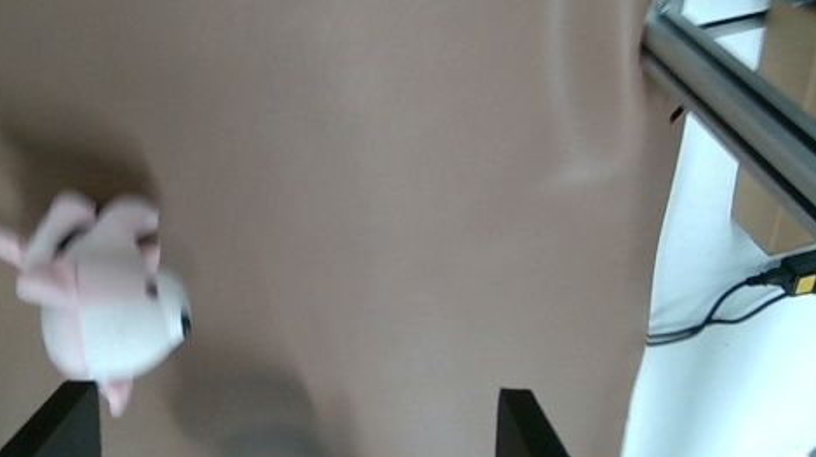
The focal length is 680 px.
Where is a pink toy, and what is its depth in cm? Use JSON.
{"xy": [113, 310], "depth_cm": 49.4}
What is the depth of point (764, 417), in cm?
104.6
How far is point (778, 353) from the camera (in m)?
0.933
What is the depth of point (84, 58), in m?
0.519
